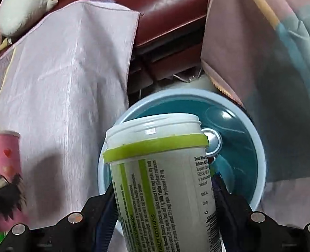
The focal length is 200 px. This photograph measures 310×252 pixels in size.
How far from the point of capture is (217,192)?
92 millimetres

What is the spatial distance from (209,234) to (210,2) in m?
0.310

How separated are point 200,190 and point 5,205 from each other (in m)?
0.147

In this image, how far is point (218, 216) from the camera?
86 mm

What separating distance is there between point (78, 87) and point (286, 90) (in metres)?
0.292

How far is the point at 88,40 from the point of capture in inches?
14.19

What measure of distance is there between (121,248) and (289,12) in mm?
368

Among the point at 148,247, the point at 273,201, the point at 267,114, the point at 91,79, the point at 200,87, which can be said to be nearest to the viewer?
the point at 148,247

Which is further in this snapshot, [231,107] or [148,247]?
[231,107]

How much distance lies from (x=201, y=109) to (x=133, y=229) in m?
0.244

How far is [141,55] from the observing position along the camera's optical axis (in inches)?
22.48

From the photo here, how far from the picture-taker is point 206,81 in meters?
0.775

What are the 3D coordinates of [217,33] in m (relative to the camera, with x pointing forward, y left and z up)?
(0.291, -0.100, 0.152)

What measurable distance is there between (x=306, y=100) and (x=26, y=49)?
0.575 metres

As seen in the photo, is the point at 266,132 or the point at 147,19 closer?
the point at 266,132

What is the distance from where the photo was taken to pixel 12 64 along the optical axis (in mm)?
428

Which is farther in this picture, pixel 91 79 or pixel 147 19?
pixel 147 19

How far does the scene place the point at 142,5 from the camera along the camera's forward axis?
450 mm

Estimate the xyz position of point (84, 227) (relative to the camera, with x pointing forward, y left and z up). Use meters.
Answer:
(0.073, 0.030, -0.043)

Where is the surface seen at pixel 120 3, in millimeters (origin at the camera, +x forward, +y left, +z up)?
(478, 100, 339)

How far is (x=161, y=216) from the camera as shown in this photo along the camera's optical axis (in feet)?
0.252

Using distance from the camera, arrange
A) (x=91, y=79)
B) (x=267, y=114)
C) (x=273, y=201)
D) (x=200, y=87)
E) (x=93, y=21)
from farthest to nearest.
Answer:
(x=200, y=87) > (x=93, y=21) > (x=91, y=79) > (x=267, y=114) > (x=273, y=201)

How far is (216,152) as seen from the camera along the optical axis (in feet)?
1.095
